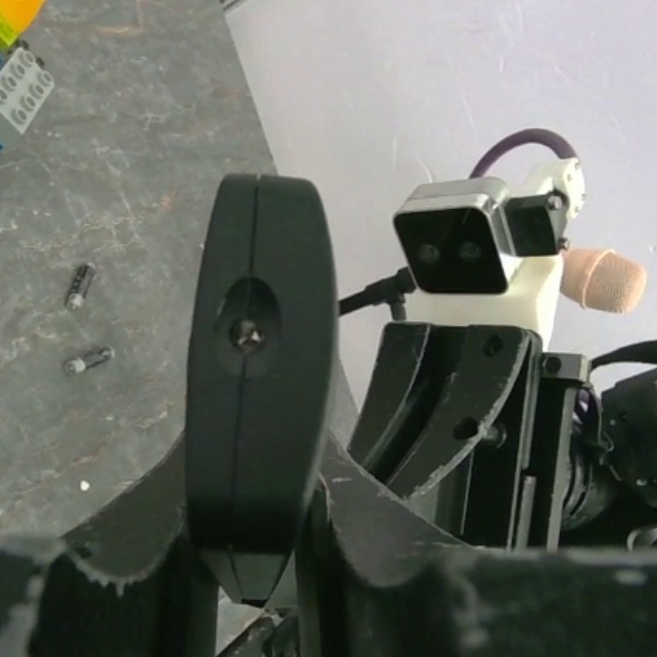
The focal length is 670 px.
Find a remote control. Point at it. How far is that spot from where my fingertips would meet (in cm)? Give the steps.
Where the fingertips would meet: pixel (258, 423), depth ~ 14.9 cm
Remote control: pixel (260, 367), depth ~ 7.2 cm
Forward = object depth - fingertip depth = 7.2 - 14.9 = -7.7 cm
Right of the fingertips ~ 0.1 cm
Down from the fingertips ~ -1.6 cm
Straight-line distance = sqrt(forward**2 + right**2 + down**2) = sqrt((-7.7)**2 + 0.1**2 + (-1.6)**2) = 7.9 cm
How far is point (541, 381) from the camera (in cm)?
24.5
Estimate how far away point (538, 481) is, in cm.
23.7
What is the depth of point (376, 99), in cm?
86.3
